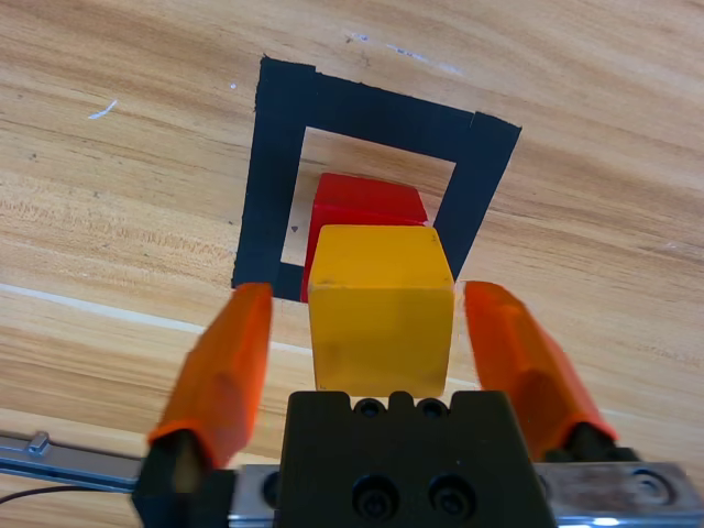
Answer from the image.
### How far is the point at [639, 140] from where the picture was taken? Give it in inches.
6.6

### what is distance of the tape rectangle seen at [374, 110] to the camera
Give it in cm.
16.6

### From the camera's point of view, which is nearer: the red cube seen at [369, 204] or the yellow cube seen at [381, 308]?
yellow cube

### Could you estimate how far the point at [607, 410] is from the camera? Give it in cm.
24.2

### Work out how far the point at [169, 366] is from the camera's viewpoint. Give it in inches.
9.2

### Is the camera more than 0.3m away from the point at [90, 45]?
Nope.

